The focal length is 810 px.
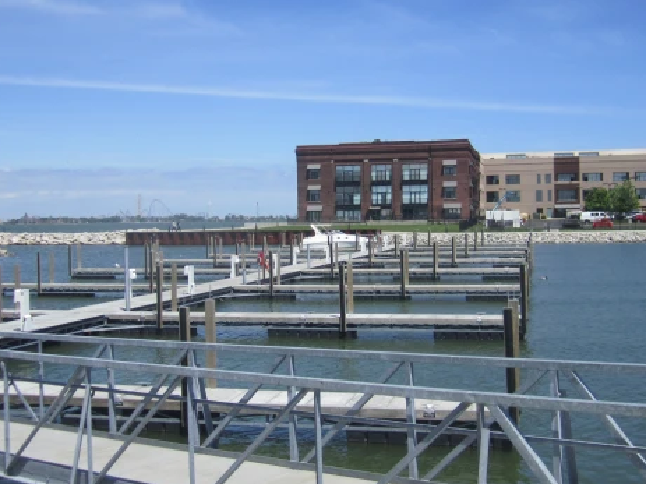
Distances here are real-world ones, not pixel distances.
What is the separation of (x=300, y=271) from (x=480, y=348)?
60.8 feet

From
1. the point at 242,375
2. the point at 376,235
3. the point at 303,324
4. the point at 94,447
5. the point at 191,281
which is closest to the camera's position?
the point at 242,375

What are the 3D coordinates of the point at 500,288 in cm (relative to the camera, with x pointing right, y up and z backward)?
(771, -201, -3534)

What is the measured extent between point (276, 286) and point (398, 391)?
29579 mm

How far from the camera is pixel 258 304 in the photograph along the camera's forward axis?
37125 millimetres

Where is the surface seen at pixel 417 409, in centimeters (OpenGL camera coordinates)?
(161, -283, -1381)

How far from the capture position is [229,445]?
1503cm

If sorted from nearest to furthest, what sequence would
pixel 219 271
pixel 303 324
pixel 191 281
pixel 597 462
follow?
pixel 597 462, pixel 303 324, pixel 191 281, pixel 219 271

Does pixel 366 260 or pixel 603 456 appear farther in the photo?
pixel 366 260

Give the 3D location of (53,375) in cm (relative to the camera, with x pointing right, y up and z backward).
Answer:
(-703, -350, -2151)

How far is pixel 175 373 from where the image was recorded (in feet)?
27.3

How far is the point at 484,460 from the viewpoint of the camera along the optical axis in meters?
6.21

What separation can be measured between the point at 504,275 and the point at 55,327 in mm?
27766

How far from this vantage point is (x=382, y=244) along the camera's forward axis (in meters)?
64.8

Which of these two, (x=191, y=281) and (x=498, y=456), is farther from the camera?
(x=191, y=281)

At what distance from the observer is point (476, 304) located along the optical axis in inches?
1464

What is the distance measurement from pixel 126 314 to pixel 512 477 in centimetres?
1577

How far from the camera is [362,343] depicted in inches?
1032

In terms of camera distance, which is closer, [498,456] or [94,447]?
[94,447]

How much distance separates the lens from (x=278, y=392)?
15.6 metres

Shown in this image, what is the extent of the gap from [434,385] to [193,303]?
1434 cm

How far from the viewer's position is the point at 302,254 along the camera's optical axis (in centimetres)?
5871

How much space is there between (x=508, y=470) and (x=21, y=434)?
762cm
